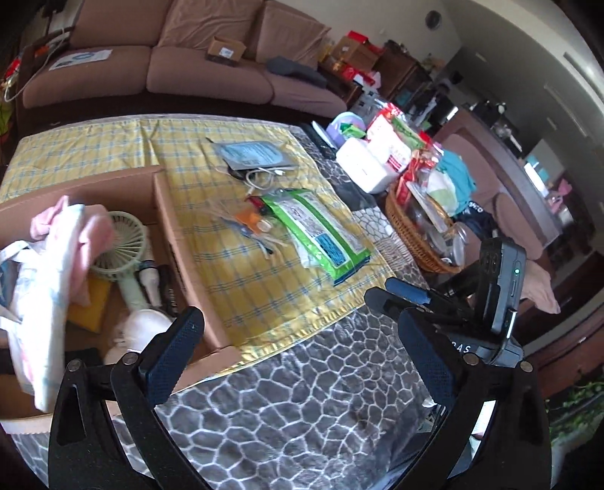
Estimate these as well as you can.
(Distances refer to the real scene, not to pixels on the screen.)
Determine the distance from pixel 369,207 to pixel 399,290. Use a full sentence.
The estimated distance from pixel 399,290 to pixel 369,207 is 40.3 cm.
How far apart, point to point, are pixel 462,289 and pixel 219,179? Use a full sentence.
As the crow flies, pixel 462,289 to pixel 219,179 is 70.7 cm.
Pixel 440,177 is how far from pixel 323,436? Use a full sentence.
The distance of pixel 323,436 from pixel 440,177 is about 144.6 cm.
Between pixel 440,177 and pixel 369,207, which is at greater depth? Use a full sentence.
Seen from the camera, of pixel 440,177 and pixel 369,207 the further one is pixel 440,177.
